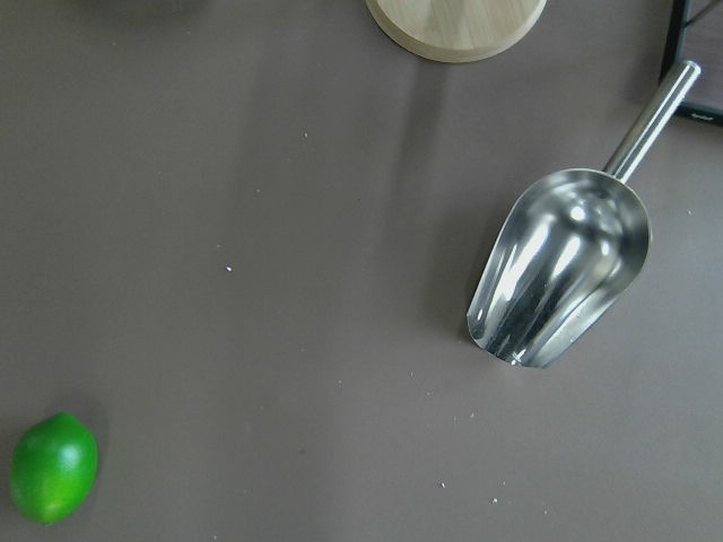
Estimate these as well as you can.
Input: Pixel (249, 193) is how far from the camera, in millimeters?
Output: About 404 mm.
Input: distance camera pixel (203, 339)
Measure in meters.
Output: About 0.396 m.
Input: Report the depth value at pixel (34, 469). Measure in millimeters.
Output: About 347 mm.
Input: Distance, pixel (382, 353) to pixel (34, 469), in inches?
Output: About 9.8 in.
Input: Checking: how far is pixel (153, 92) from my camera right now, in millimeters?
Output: About 410 mm.
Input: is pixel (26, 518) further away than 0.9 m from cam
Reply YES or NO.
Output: NO.
